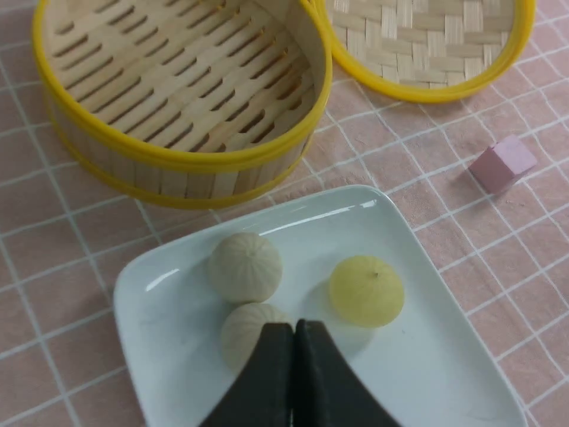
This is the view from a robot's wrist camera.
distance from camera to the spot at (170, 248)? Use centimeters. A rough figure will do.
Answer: 37 cm
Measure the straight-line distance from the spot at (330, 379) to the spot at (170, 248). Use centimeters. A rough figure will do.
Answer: 29 cm
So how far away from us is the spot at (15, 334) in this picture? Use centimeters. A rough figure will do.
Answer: 34 cm
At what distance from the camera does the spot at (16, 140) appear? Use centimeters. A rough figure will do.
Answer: 40 cm
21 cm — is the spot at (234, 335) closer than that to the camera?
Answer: no
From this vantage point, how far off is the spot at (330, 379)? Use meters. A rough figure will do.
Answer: 0.09 m
